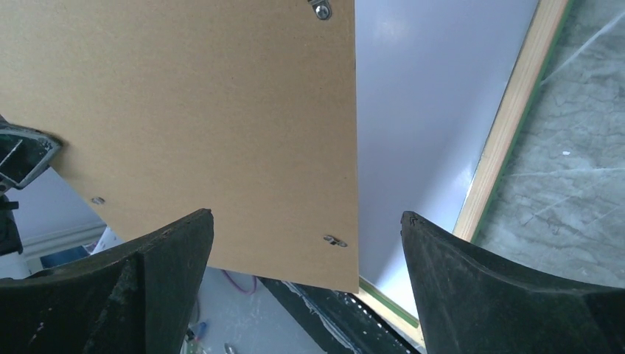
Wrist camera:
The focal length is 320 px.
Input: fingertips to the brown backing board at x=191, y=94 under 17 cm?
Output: yes
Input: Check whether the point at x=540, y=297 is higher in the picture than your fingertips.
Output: no
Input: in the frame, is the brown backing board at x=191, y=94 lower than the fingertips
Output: no
